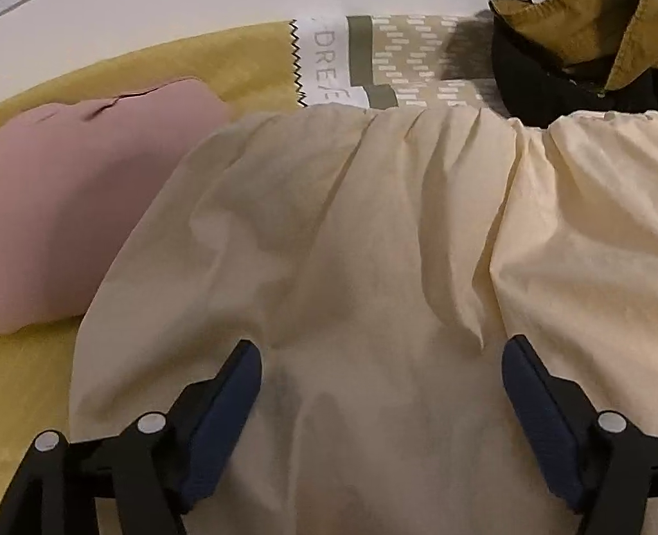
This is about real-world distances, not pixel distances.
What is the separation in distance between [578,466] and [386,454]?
2.08 inches

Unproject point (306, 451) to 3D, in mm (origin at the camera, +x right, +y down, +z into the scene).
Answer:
(-8, 52, 103)

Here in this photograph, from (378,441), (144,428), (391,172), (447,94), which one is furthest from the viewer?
(447,94)

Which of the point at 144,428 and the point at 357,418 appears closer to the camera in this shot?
the point at 144,428

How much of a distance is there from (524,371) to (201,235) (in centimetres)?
12.2

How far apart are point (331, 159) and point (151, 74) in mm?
237

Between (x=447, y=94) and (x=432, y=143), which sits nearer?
(x=432, y=143)

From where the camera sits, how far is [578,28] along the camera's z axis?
226mm

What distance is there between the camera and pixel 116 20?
0.268 m

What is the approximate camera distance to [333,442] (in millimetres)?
103

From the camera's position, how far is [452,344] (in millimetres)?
119

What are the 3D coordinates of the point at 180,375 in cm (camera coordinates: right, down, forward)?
(-4.9, 3.5, 11.8)

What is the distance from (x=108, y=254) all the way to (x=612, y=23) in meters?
0.395

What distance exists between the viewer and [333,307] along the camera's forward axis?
128 mm

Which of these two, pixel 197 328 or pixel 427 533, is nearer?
pixel 427 533

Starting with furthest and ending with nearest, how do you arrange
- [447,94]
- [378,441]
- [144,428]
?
1. [447,94]
2. [378,441]
3. [144,428]

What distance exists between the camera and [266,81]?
30.1cm

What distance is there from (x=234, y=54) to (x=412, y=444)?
316 mm

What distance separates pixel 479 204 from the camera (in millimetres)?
135

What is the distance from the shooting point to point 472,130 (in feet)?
0.496

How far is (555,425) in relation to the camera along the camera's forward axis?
7.1 cm

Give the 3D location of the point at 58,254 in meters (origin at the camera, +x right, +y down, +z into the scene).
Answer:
(-0.145, -0.003, 0.173)

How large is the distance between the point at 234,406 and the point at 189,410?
16 mm
